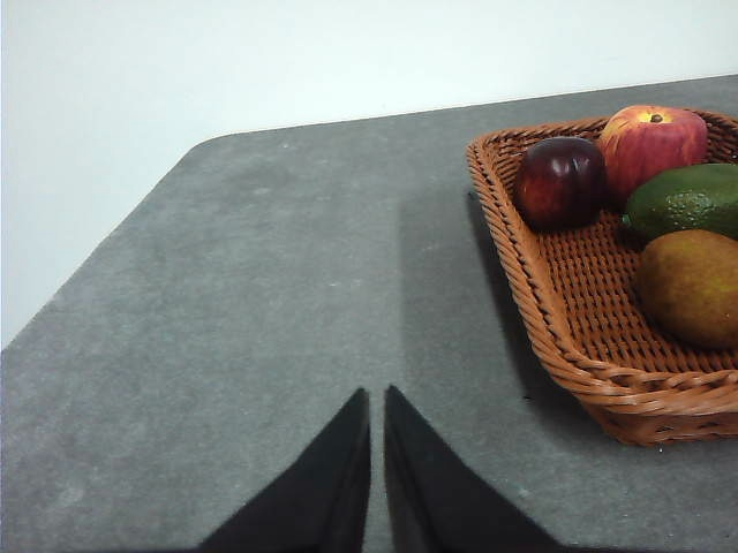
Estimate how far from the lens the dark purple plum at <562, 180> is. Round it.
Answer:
35 centimeters
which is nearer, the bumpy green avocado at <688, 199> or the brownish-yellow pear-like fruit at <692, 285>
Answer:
the brownish-yellow pear-like fruit
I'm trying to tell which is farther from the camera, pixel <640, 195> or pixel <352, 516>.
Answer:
pixel <640, 195>
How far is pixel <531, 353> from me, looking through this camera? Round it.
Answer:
29 centimeters
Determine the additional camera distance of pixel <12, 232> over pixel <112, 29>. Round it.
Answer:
13 centimeters
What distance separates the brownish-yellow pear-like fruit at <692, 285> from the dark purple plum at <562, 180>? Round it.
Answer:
12 centimeters
